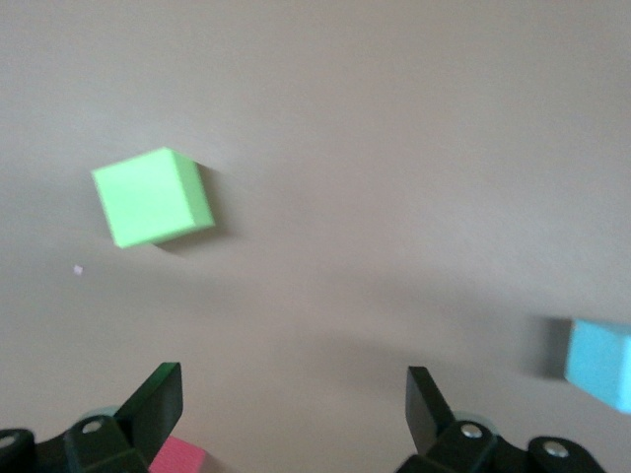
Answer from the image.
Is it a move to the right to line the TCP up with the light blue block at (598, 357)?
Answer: yep
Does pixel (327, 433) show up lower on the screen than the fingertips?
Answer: Yep.
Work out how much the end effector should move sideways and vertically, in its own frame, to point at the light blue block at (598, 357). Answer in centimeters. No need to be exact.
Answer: The in-plane displacement from the gripper axis to the light blue block at (598, 357) amounts to 25cm to the right and 5cm down.
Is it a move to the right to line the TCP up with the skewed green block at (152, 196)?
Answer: nope
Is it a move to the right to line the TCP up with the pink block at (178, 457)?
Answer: nope
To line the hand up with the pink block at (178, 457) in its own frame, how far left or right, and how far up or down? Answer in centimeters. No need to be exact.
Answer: The sideways and vertical offset from the gripper's axis to the pink block at (178, 457) is 11cm to the left and 14cm down.
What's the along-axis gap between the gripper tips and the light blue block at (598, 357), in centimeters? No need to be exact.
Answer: The forward distance from the fingertips along the approach axis to the light blue block at (598, 357) is 15cm.
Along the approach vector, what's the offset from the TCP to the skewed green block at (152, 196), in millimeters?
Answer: The gripper's remaining advance to be level with the skewed green block at (152, 196) is 131mm.
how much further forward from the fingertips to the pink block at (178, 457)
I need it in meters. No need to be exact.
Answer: The gripper's remaining advance to be level with the pink block at (178, 457) is 0.16m.
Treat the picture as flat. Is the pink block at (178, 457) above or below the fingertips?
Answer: In the picture, the pink block at (178, 457) is below the fingertips.
